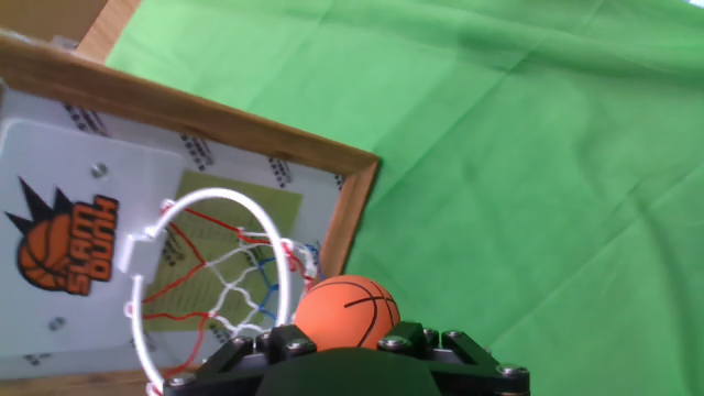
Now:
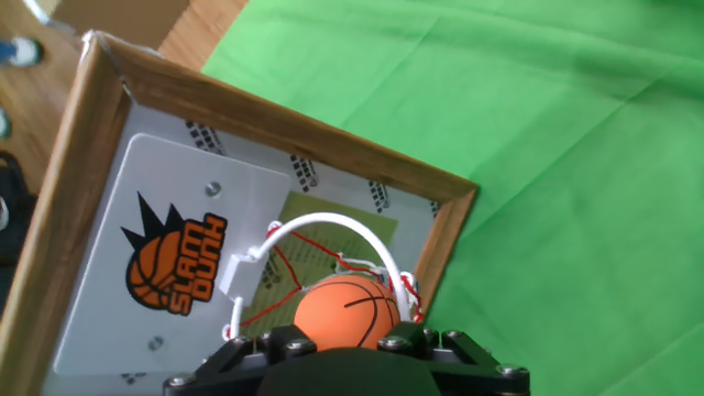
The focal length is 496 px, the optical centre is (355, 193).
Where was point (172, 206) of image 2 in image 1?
[58, 189]
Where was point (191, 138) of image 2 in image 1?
[73, 121]
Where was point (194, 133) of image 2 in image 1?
[75, 117]
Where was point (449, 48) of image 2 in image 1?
[347, 28]
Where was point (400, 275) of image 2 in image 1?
[281, 242]
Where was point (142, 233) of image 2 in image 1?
[29, 217]
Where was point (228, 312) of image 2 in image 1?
[128, 290]
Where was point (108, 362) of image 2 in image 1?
[7, 344]
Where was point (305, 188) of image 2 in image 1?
[201, 167]
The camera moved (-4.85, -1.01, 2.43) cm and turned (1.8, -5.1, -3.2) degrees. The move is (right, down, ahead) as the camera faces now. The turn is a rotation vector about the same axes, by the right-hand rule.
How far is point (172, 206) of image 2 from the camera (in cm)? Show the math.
Same point in image 1: (58, 189)
Lens distortion: small
Without the rotation = (58, 189) rotated by (-1.8, 5.1, 3.2) degrees = (115, 190)
Shift in x = 115 - 172 = -57 px
Pixels from centre = 115 - 355 = -240 px
Depth = (focal length * move right - pixels from centre * move ahead) / shift = (496 * (-4.85) - (-240) * 2.43) / (-57) = (-2405.6 - (-583.2)) / (-57) = -1822.4 / (-57) = 32.0 cm
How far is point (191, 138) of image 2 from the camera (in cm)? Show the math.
Same point in image 1: (73, 121)
Lens distortion: small
Without the rotation = (73, 121) rotated by (-1.8, 5.1, 3.2) degrees = (134, 126)
Shift in x = 134 - 191 = -57 px
Pixels from centre = 134 - 355 = -221 px
Depth = (focal length * move right - pixels from centre * move ahead) / shift = (496 * (-4.85) - (-221) * 2.43) / (-57) = (-2405.6 - (-537.03)) / (-57) = -1868.57 / (-57) = 32.8 cm
